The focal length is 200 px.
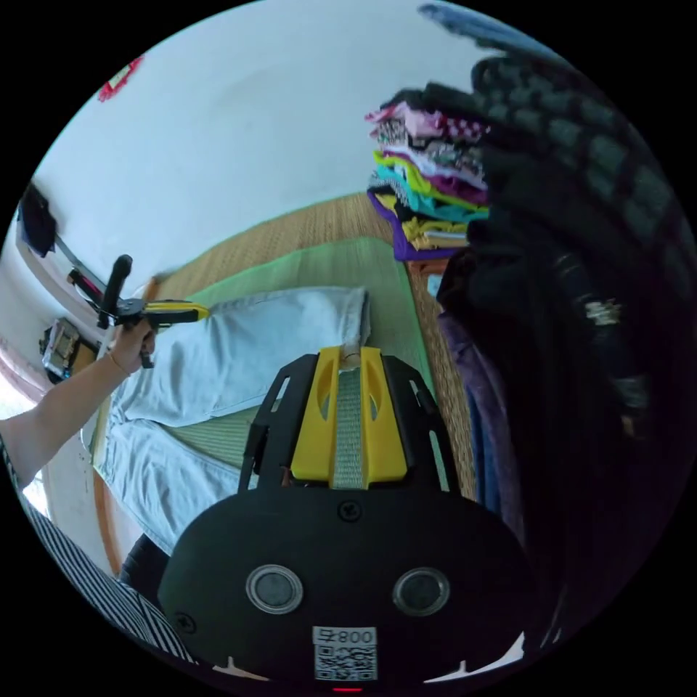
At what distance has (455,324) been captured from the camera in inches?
9.90

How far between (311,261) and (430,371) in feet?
1.385

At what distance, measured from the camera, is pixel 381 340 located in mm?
373

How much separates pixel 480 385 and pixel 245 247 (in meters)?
0.873

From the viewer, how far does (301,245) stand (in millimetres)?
575

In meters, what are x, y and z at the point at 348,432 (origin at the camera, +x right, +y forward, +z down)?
(-0.006, 0.312, 0.124)

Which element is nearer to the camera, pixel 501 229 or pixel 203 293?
pixel 501 229

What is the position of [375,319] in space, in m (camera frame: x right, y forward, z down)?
(0.045, 0.394, -0.068)

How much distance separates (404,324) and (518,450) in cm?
28.0

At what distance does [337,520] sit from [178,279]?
125.1 cm

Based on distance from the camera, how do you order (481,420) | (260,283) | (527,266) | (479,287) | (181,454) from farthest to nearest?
(260,283) → (181,454) → (481,420) → (479,287) → (527,266)

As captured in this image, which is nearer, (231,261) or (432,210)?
(432,210)

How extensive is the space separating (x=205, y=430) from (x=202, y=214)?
34.92 inches

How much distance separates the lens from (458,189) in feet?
0.794

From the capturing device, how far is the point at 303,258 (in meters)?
0.539

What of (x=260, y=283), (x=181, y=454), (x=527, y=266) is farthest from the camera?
(x=260, y=283)

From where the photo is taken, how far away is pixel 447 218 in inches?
11.98

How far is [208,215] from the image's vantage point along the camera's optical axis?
0.640 m

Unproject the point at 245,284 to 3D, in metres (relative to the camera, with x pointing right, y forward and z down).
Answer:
(-0.332, 0.565, -0.217)

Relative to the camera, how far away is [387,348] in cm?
36.4

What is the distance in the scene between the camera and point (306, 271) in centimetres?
51.2

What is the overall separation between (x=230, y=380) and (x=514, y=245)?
1.643 feet

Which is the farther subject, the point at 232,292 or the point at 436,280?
the point at 232,292
